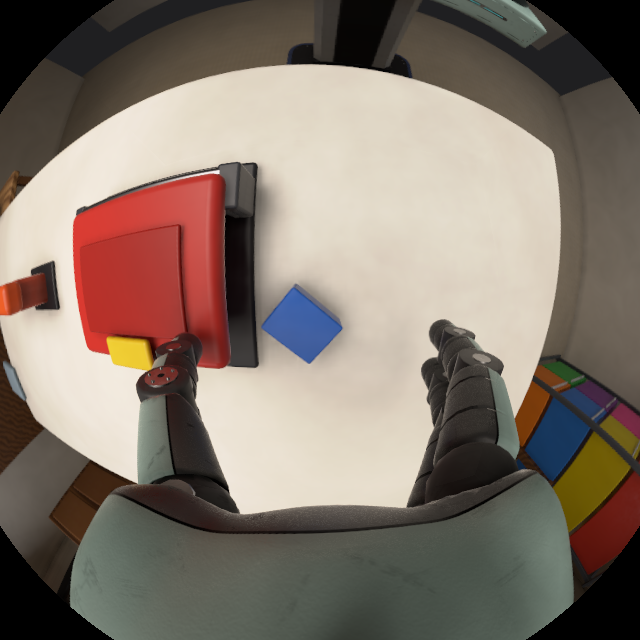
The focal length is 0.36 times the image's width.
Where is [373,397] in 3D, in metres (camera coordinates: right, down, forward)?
(0.067, 0.097, 0.270)

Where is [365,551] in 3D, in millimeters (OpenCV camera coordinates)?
(5, 27, 17)

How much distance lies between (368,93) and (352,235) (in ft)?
0.591

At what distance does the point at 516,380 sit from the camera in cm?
27.9

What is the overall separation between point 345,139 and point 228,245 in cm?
16.3

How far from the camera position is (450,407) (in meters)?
0.064

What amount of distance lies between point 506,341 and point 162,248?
416 millimetres

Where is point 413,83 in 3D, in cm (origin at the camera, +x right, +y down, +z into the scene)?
(11.4, -28.9, 15.5)

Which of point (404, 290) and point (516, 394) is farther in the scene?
point (516, 394)

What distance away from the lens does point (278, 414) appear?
10.79 inches

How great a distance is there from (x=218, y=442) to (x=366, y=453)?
226mm

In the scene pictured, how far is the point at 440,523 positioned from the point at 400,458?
0.366m

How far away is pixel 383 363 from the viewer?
10.09 inches

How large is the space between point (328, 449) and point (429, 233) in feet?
1.017

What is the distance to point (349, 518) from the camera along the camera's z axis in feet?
0.083

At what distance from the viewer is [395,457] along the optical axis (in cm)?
30.9

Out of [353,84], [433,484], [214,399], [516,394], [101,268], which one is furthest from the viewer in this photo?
[516,394]

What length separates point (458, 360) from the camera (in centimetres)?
8.7

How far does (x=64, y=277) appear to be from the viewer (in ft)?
0.675

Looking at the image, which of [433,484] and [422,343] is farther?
[422,343]

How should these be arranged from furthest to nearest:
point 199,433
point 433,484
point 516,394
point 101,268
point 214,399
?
point 516,394, point 214,399, point 101,268, point 199,433, point 433,484

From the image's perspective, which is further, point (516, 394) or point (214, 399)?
point (516, 394)

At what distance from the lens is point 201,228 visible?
5.53 inches
